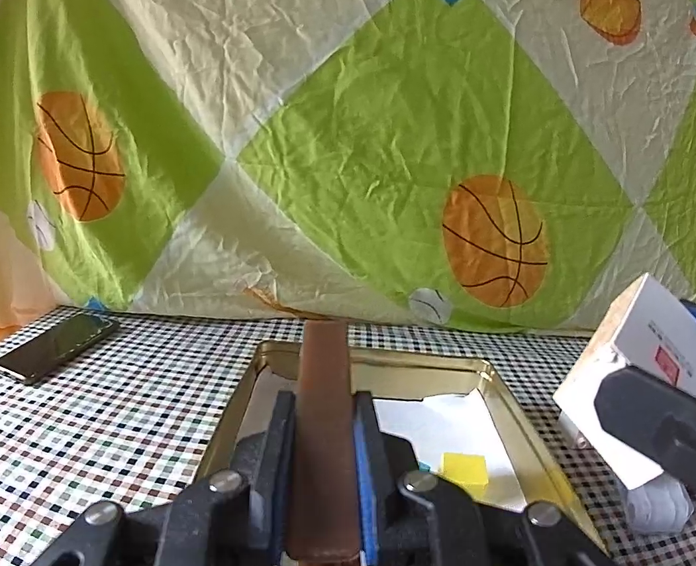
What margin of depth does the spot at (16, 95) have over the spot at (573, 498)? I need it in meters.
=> 0.185 m
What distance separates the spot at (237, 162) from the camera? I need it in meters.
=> 0.429 m
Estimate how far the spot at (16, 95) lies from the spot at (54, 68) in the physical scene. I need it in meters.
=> 0.077 m
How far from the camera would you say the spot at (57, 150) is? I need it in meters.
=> 0.372 m
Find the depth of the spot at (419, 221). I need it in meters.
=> 0.451 m
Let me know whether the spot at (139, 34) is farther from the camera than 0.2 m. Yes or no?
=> yes
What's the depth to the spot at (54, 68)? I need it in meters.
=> 0.344 m
